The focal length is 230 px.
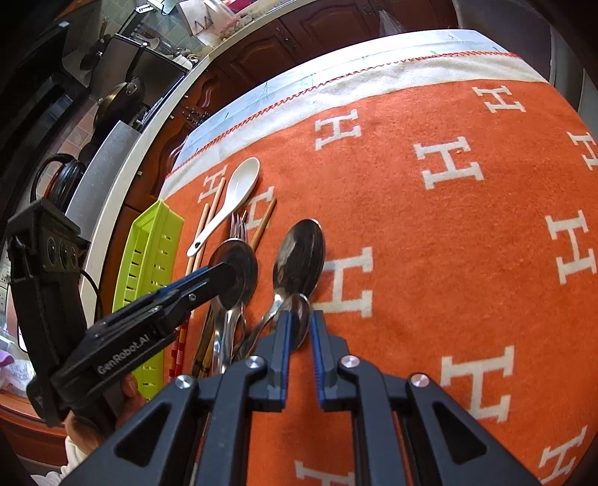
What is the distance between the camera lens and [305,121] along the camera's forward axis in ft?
0.719

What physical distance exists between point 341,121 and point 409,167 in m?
0.092

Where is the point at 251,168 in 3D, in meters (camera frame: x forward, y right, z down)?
(0.221, -0.050, -0.092)

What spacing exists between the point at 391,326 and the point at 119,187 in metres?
0.557

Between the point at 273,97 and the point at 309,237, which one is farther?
the point at 273,97

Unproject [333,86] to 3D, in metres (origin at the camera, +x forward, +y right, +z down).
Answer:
(0.220, 0.041, -0.209)

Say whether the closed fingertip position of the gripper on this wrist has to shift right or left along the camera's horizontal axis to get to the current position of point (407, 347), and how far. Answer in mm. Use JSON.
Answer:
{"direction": "right", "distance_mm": 59}

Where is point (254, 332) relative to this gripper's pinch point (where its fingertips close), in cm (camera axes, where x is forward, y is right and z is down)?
(2.7, -3.4, 1.8)

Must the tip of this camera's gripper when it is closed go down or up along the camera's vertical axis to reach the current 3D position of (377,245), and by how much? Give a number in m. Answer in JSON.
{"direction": "up", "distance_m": 0.044}

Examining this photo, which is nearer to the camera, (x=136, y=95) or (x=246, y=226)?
(x=246, y=226)

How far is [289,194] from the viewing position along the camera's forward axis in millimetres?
192

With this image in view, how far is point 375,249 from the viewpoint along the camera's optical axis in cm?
13.8

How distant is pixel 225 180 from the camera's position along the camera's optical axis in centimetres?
25.7

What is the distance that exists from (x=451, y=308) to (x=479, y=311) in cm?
1.8

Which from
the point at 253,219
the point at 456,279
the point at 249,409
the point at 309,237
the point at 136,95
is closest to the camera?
the point at 249,409

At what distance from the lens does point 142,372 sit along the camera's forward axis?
0.188 metres

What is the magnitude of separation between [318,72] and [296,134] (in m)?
0.157

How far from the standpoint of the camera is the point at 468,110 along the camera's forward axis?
0.409 feet

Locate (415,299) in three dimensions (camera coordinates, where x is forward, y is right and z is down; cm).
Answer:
(11.6, 6.5, 2.4)

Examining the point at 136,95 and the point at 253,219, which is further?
the point at 136,95

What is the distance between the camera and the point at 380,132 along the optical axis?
164 mm

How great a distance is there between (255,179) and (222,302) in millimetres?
119

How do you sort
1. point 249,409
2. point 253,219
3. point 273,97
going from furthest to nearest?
1. point 273,97
2. point 253,219
3. point 249,409

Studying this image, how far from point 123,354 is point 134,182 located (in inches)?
20.79

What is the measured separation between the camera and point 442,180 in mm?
126

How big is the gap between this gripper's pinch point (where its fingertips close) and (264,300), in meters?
0.050

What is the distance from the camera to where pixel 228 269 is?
0.527 feet
